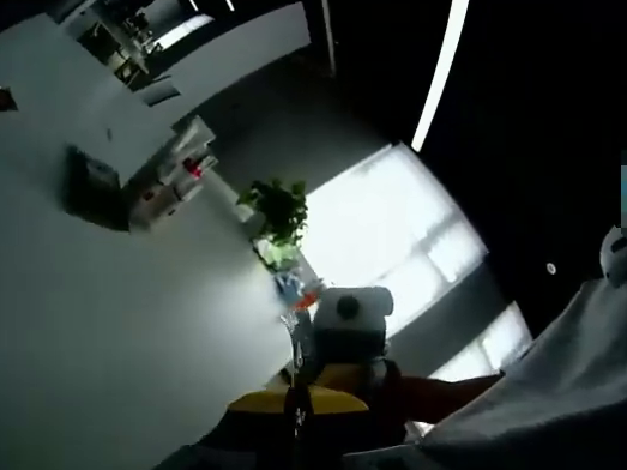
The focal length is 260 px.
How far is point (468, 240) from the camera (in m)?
2.423
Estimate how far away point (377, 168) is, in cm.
268.1
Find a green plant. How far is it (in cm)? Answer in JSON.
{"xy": [283, 206], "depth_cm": 124.0}
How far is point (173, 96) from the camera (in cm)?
139.1
